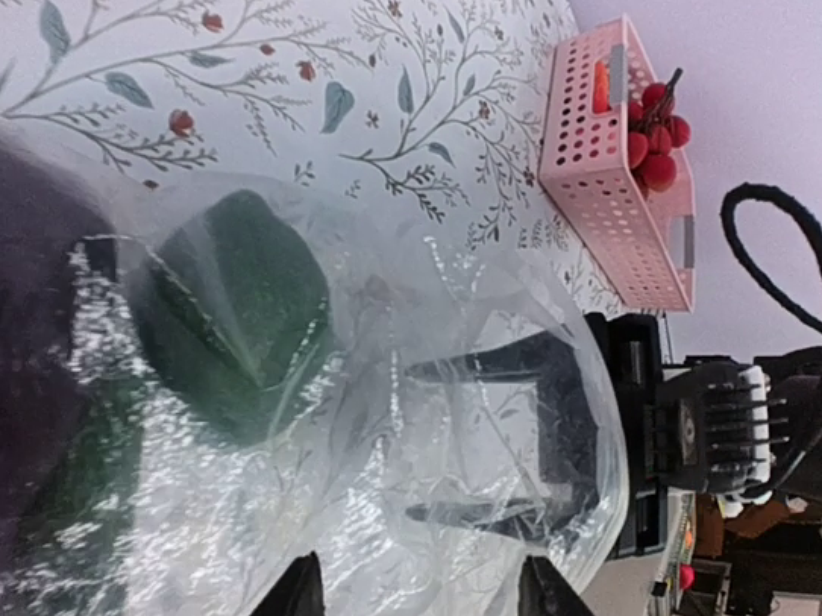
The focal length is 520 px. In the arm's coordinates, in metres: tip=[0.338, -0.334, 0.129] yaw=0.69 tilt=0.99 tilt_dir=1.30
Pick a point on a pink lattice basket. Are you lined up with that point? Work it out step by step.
Pink lattice basket: pixel (628, 229)
Going straight down, the gripper lands at: (160, 466)
Gap right in the image ≈ 0.384 m
Gap up in the image ≈ 0.148 m
Image right, in the arm's axes = (cos(yaw), sin(yaw)) = (cos(0.69), sin(0.69)) = (0.771, 0.637)
Image up, in the arm's axes = (-sin(yaw), cos(yaw)) = (-0.637, 0.771)
Move = gap right · image right + gap up · image up = 0.384 · (0.771, 0.637) + 0.148 · (-0.637, 0.771) = (0.202, 0.359) m
New position = tip + move = (0.338, -0.334) + (0.202, 0.359) = (0.540, 0.025) m
Distance to move = √(0.202² + 0.359²) = 0.412 m
Lined up (within 0.02 m)? 0.412 ≥ 0.02, so no
